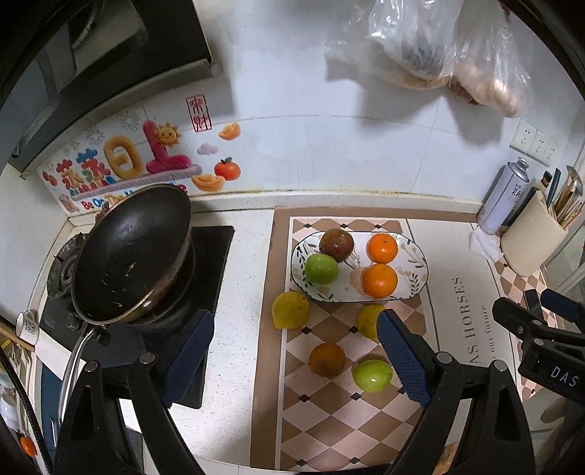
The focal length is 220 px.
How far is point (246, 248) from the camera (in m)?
0.483
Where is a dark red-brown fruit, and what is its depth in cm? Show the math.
Pixel: (336, 245)
Edge pixels: (323, 235), (351, 252)
Apparent size = √((351 − 323)² + (252 − 235)²) = 33 px
Physical size ≈ 6.2 cm
Distance from the camera = focal length × physical size / apparent size = 220 × 6.2 / 33 = 41.3 cm
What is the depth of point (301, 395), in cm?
30.3
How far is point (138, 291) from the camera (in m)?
0.360
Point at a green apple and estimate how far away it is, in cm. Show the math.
Pixel: (321, 268)
Edge pixels: (304, 269), (338, 269)
Apparent size = 338 − 304 = 34 px
Physical size ≈ 5.9 cm
Distance from the camera = focal length × physical size / apparent size = 220 × 5.9 / 34 = 38.2 cm
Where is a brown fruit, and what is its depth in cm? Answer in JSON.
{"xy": [327, 359], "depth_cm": 29.5}
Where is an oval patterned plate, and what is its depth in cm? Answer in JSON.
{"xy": [412, 285], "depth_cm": 39.2}
